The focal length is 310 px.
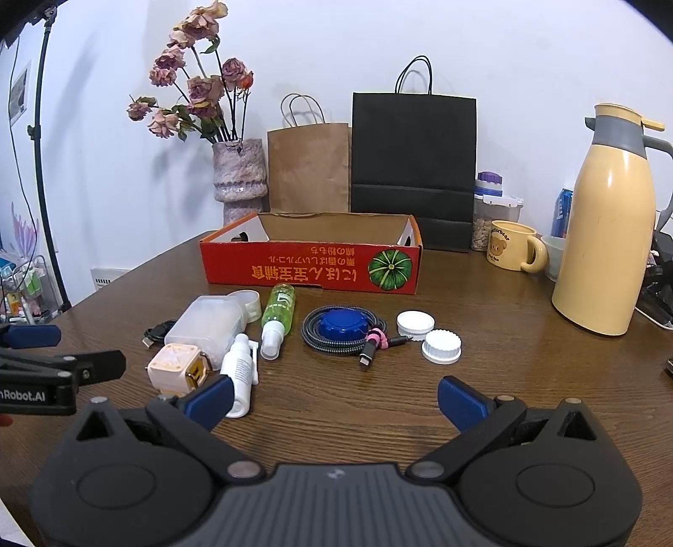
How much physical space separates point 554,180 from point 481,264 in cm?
34.5

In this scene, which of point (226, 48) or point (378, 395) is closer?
point (378, 395)

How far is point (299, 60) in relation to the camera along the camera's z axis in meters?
0.597

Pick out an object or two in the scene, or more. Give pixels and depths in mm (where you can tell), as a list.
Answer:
- white tube (241, 375): 241 mm
- green spray bottle (278, 320): 322 mm
- open red cardboard box (311, 269): 434 mm
- braided cable coil (339, 348)

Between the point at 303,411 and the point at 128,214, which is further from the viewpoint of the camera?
the point at 128,214

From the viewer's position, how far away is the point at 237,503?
0.044 meters

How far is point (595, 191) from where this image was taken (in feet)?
0.909

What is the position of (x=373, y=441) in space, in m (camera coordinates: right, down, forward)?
(0.026, 0.100, 0.211)

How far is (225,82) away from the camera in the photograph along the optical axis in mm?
495

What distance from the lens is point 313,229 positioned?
2.099ft

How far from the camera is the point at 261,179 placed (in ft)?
2.263

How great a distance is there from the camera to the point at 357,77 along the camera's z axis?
596 millimetres

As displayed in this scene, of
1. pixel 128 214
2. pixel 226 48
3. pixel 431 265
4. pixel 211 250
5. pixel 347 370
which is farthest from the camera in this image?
pixel 128 214

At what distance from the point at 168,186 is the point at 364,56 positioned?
689 millimetres

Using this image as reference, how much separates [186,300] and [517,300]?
492mm

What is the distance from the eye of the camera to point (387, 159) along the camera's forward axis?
575 millimetres

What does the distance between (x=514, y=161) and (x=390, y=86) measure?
34.0cm

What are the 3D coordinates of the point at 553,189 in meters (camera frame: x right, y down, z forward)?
(0.530, -0.283, 0.597)
